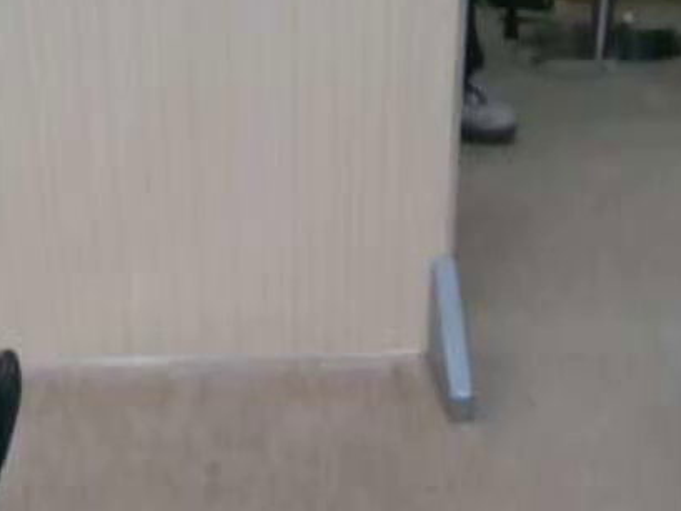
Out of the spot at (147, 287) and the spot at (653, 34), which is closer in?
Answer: The spot at (147, 287)
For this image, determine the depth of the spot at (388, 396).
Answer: Roughly 99.8 cm
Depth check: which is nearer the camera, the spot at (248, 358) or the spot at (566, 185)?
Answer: The spot at (248, 358)
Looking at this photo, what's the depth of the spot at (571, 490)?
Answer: Roughly 85.3 cm
